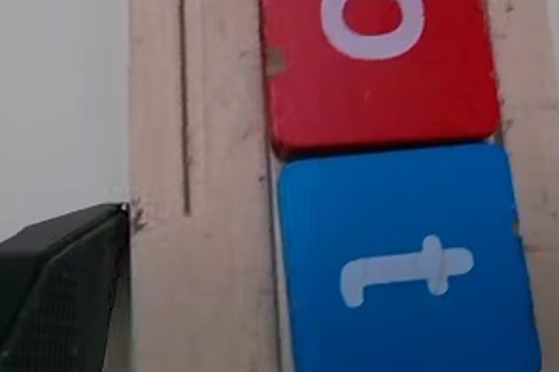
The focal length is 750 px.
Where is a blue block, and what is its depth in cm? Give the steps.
Pixel: (401, 242)
Edge pixels: (287, 289), (525, 265)
Size in the image = sqrt((525 - 287)^2 + (289 - 265)^2) = 239 px
True size ≈ 3.0 cm
Distance = focal length * true size / size in the image = 750 * 3.0 / 239 = 9.4 cm
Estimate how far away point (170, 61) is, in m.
0.10
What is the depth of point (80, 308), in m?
0.08
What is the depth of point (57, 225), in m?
0.09
